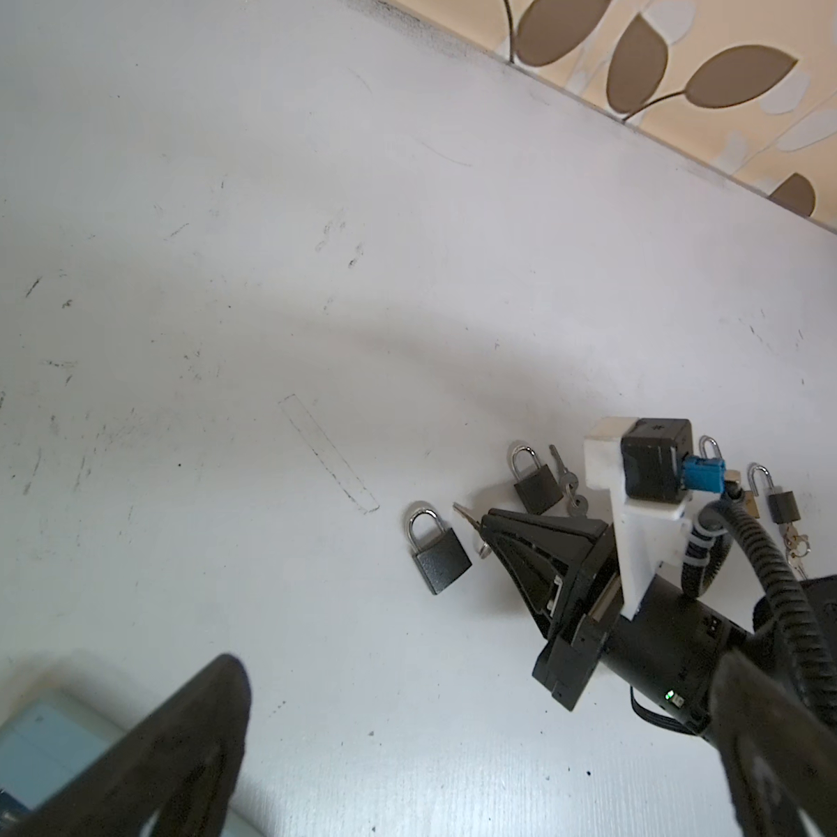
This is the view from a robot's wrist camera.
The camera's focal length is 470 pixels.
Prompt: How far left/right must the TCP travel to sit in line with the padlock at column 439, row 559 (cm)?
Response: Just about 2.6 cm left.

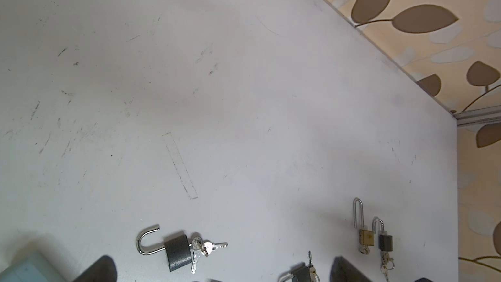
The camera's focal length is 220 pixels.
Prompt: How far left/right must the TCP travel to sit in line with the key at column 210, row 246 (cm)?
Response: Just about 1.6 cm left.

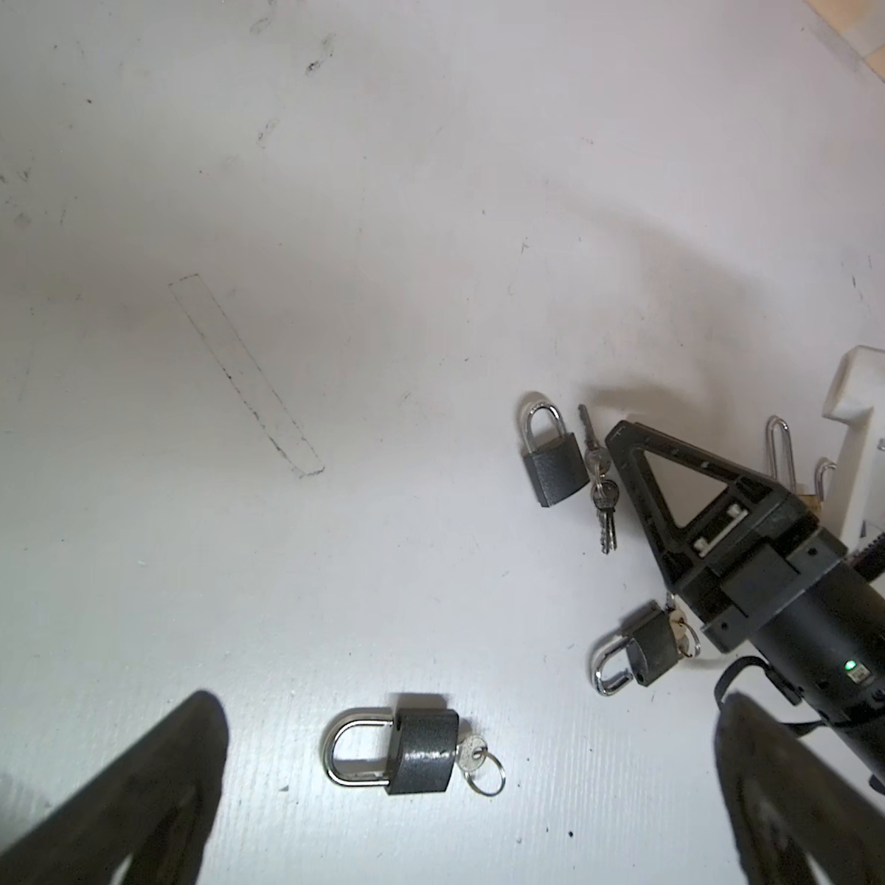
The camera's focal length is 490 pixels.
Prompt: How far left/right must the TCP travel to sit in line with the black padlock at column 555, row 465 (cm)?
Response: Just about 4.6 cm right.

